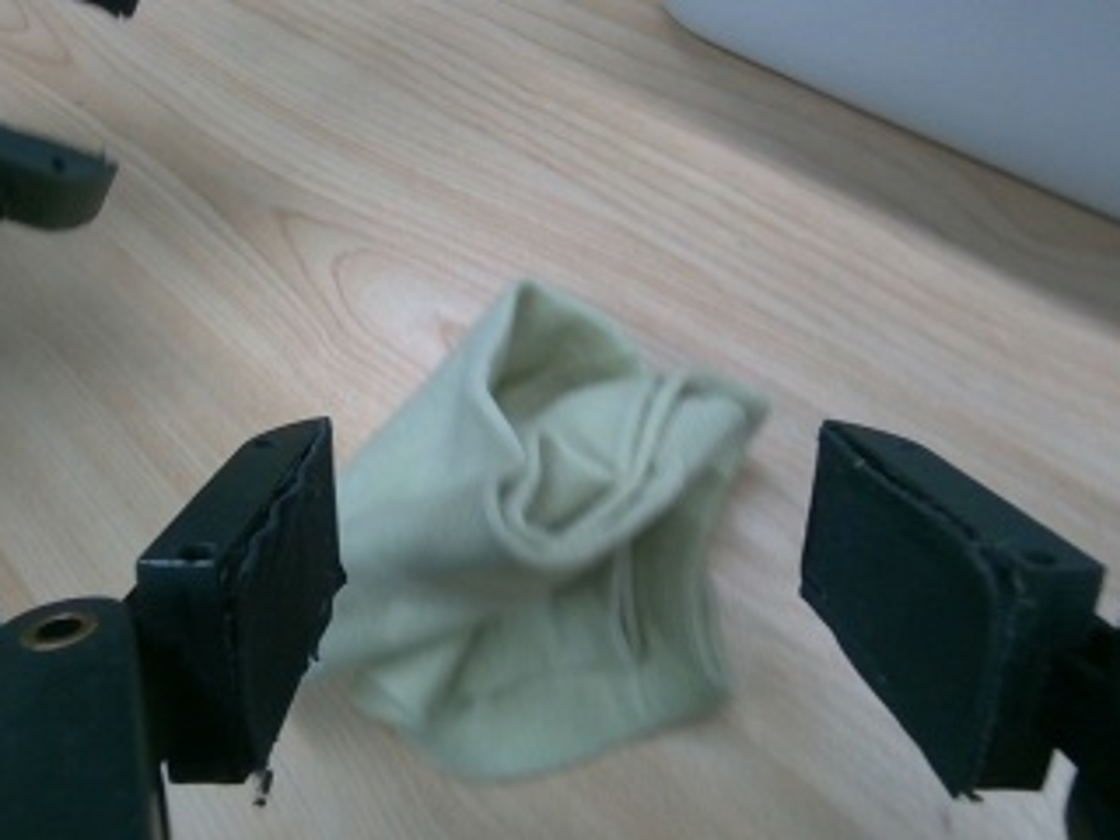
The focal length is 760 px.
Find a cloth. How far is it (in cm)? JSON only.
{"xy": [537, 488], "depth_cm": 14.3}
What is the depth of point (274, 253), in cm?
22.1
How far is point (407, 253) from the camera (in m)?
0.210
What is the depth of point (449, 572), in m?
0.144
